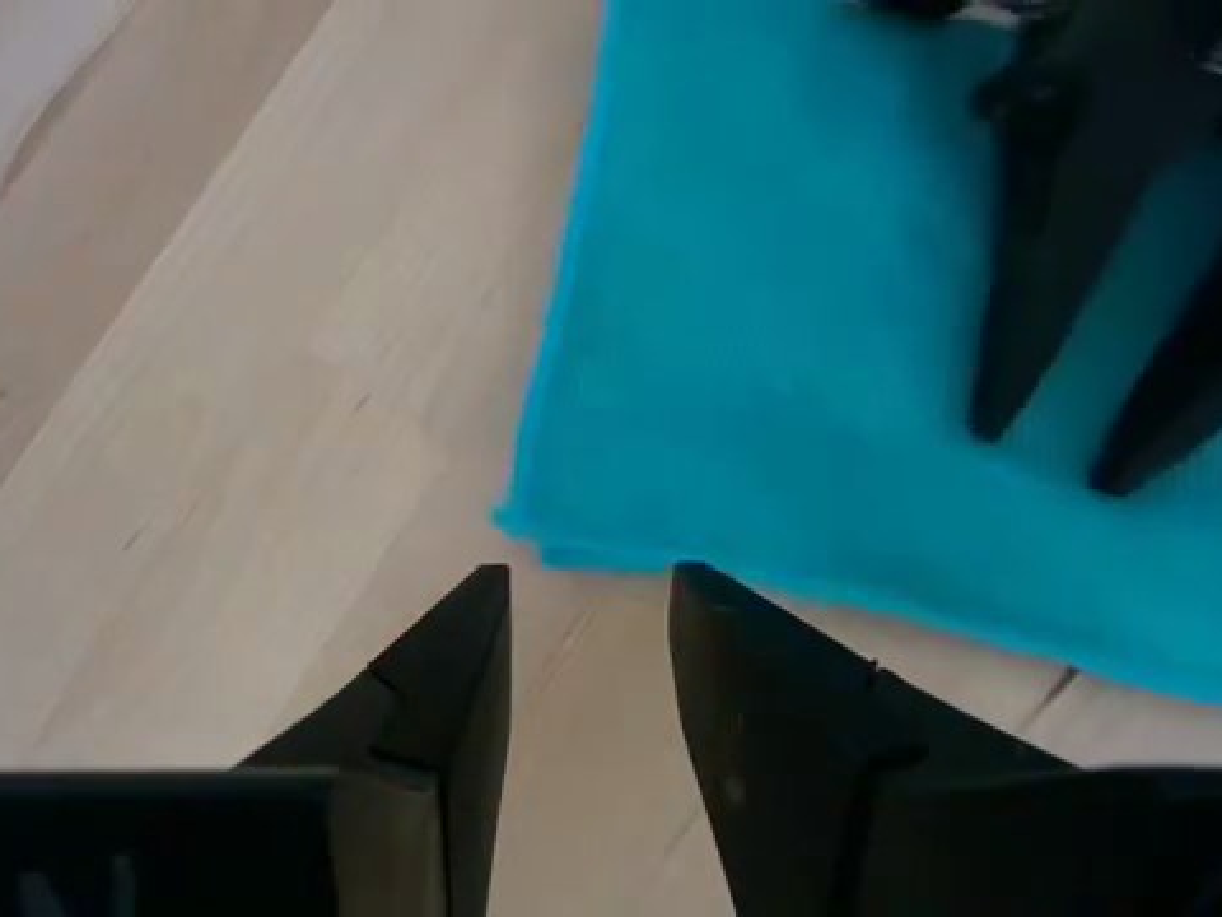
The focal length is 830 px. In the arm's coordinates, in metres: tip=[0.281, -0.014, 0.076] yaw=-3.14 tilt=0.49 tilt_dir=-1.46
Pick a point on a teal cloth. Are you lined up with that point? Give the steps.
Teal cloth: pixel (747, 444)
Where the gripper would land: (574, 600)
Error right in the image ≈ 0.041 m
Error up in the image ≈ 0.037 m
Image right, in the arm's axes = (cos(yaw), sin(yaw)) = (cos(-3.14), sin(-3.14)) = (-1.000, -0.002)
Image up, in the arm's axes = (-sin(yaw), cos(yaw)) = (0.002, -1.000)
Move = error right × image right + error up × image up = 0.041 × (-1.000, -0.002) + 0.037 × (0.002, -1.000) = (-0.041, -0.037) m
New position = tip + move = (0.281, -0.014) + (-0.041, -0.037) = (0.240, -0.051) m
Length of the move = √((-0.041)² + (-0.037)²) = 0.055 m
Lined up (within 0.02 m)? 0.055 ≥ 0.02, so no
